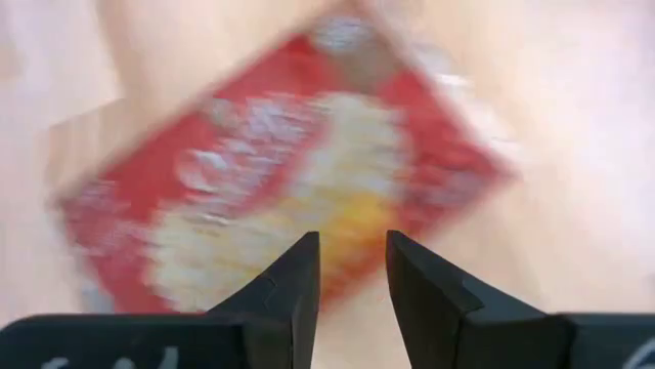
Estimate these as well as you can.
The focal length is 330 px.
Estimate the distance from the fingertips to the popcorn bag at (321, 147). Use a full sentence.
Distance from the claw tips to the popcorn bag is estimated at 2 inches.

